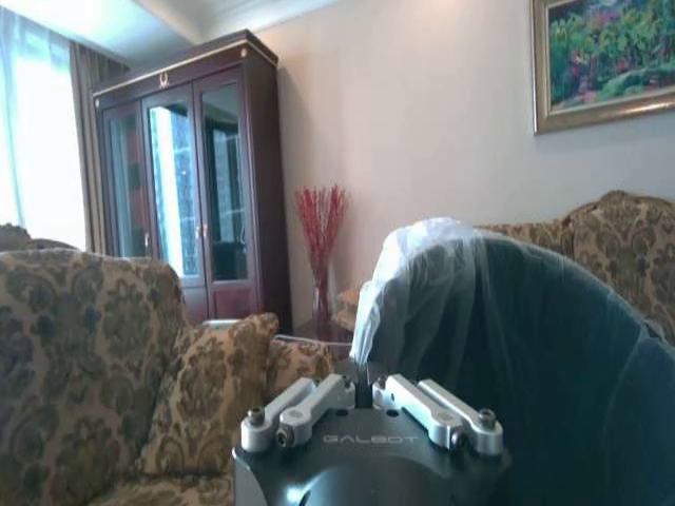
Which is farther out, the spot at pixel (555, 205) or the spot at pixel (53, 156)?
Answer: the spot at pixel (53, 156)
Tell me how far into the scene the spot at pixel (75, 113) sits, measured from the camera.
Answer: about 10 feet
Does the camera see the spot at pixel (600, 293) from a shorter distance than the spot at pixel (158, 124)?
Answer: yes
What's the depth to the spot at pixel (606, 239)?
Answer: about 6 feet
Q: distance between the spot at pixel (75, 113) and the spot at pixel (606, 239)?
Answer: about 13 feet
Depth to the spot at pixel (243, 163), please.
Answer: about 8 feet
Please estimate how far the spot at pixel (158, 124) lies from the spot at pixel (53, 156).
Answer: about 3 feet
